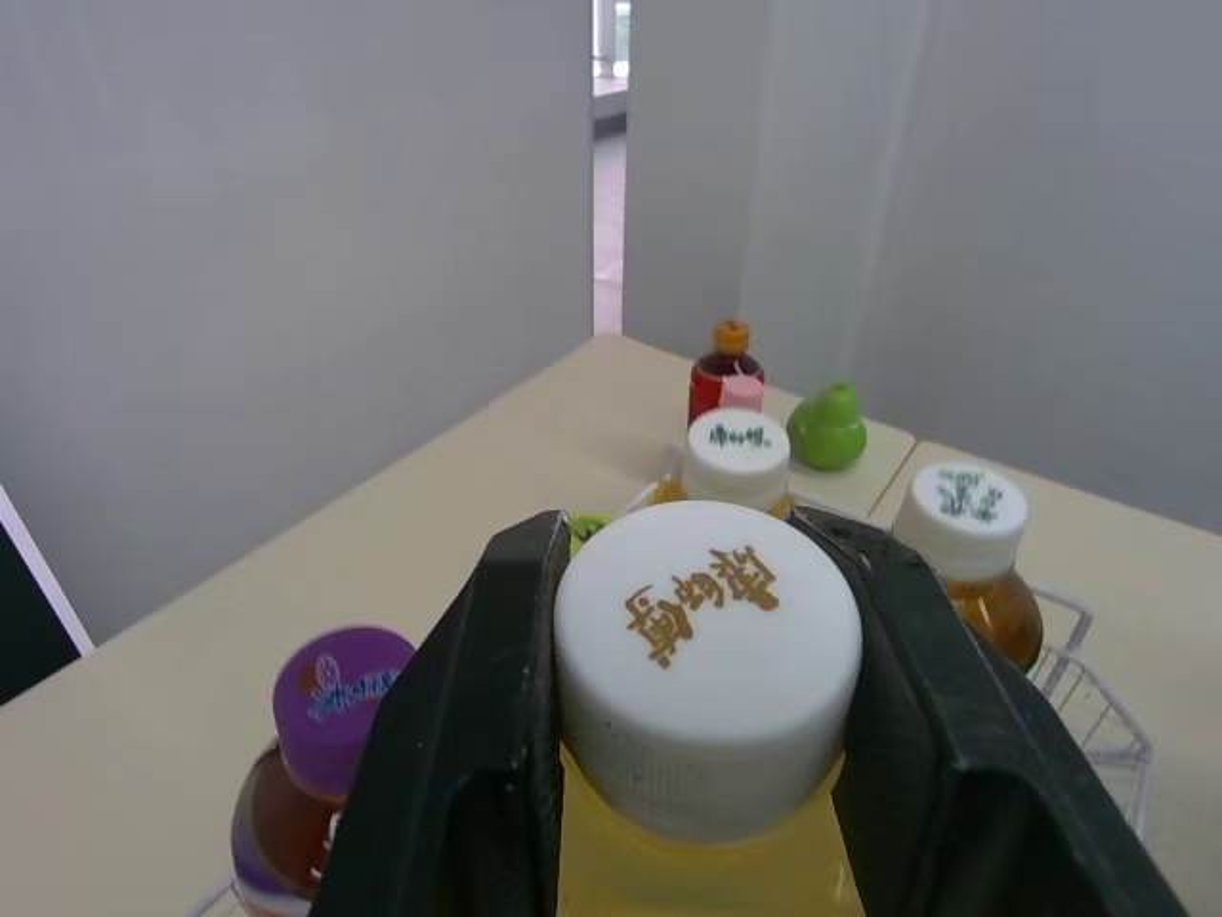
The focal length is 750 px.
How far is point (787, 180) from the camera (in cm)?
95.4
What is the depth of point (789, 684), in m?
0.068
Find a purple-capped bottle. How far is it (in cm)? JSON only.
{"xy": [333, 682], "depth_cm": 15.5}
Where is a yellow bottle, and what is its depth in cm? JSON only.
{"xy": [736, 449], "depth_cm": 23.2}
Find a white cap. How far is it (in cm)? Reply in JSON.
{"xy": [711, 625], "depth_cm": 7.3}
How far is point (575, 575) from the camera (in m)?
0.079
